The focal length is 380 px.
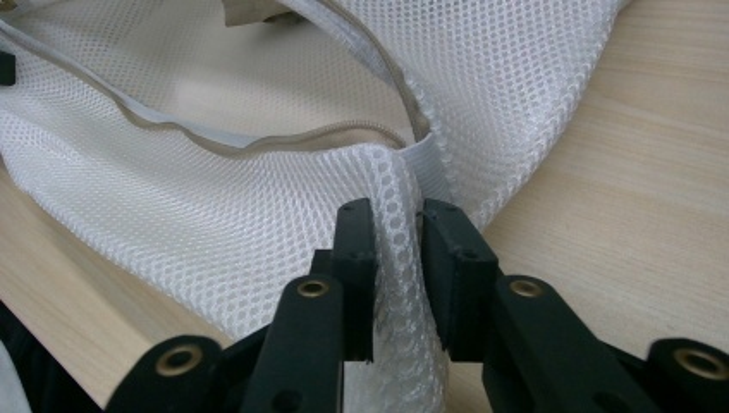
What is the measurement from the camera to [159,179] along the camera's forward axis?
19.5cm

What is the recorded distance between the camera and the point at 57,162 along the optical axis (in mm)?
219

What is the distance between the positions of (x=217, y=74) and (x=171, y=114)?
0.042 metres

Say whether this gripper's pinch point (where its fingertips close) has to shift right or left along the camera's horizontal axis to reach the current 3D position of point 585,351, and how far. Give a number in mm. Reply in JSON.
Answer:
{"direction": "right", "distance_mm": 22}

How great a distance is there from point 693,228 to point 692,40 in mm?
113

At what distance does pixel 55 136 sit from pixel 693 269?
13.33 inches

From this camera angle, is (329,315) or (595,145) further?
(595,145)

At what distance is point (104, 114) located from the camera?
0.809ft

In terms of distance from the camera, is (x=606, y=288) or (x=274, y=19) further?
(x=274, y=19)

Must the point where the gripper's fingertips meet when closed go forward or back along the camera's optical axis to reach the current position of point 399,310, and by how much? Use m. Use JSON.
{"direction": "back", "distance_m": 0.027}

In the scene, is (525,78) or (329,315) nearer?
(329,315)

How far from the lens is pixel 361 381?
87 mm

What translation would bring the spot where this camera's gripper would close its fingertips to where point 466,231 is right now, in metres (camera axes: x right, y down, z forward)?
(0.014, -0.001, -0.031)

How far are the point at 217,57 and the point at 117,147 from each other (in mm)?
94

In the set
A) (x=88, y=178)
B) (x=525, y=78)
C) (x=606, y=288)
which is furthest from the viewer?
(x=88, y=178)

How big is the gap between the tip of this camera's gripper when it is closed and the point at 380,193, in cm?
1.7

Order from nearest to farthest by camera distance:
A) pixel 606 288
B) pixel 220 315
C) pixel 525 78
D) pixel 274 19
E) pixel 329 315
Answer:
pixel 329 315
pixel 220 315
pixel 606 288
pixel 525 78
pixel 274 19

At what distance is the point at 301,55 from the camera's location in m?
0.240

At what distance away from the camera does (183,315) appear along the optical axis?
0.580 ft

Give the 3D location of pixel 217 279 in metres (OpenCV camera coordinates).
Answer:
(-0.051, 0.026, 0.131)

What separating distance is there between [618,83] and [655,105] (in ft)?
0.069

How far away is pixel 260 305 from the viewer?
11.6cm

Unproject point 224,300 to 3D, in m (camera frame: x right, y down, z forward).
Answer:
(-0.046, 0.031, 0.122)

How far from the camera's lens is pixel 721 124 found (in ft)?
0.536

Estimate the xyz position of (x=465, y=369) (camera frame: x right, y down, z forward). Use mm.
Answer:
(37, 60, 137)

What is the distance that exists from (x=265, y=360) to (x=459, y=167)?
102mm

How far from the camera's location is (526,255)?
0.154m
